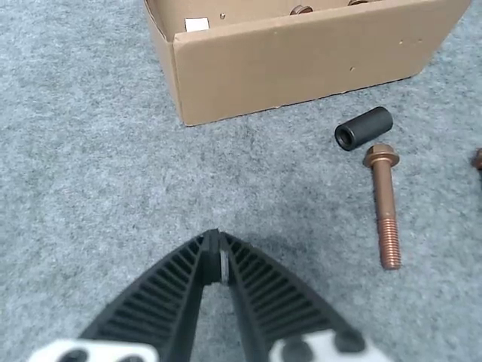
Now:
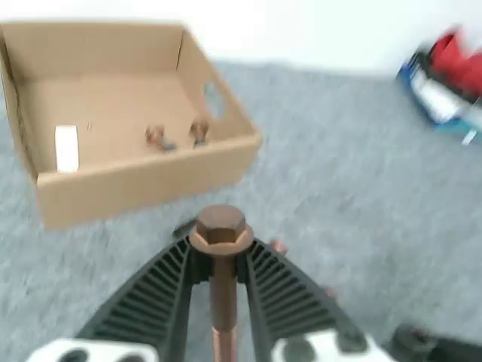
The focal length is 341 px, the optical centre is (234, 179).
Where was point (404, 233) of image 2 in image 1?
out of view
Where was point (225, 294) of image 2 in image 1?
moved
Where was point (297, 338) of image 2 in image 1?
on the gripper
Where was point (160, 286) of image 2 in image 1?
on the gripper
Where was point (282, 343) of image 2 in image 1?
on the gripper
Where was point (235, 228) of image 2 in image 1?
moved
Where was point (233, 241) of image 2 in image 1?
moved
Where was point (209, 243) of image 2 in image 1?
moved
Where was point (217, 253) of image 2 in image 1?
moved
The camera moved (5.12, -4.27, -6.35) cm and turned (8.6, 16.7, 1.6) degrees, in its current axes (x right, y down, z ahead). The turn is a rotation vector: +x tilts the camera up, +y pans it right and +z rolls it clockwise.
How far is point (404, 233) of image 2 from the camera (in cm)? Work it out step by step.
Match in image 1: out of view, so can't triangulate
Estimated depth ≈ 39.2 cm
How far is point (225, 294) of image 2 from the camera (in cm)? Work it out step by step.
Match in image 1: it moved, so can't triangulate
Estimated depth ≈ 12.9 cm
